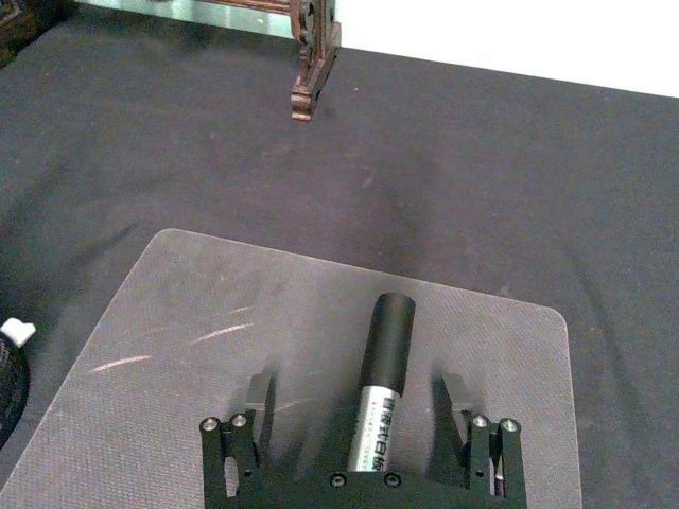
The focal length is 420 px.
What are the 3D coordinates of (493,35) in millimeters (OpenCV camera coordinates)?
(116, -163, 307)

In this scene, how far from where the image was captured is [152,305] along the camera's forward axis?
213mm

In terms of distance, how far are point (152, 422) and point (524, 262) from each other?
8.05 inches

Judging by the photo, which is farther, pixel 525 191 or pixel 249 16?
pixel 249 16

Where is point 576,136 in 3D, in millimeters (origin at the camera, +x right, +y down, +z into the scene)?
(166, -82, 288)

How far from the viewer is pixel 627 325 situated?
213 millimetres

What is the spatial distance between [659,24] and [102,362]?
0.392 meters

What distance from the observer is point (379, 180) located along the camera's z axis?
265 millimetres

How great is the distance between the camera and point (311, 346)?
0.202 meters

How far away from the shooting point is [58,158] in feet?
0.900

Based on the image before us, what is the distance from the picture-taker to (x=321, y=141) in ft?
0.933

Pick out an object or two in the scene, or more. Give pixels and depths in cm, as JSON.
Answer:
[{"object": "black marker", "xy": [384, 338], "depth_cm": 18.7}]

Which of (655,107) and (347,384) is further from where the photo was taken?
(655,107)

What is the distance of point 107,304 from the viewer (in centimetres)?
21.5

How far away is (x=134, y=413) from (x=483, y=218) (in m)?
0.210

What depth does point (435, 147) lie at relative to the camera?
28.1 centimetres

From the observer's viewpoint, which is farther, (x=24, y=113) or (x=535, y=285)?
(x=24, y=113)

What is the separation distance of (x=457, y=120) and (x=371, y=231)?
0.118 m
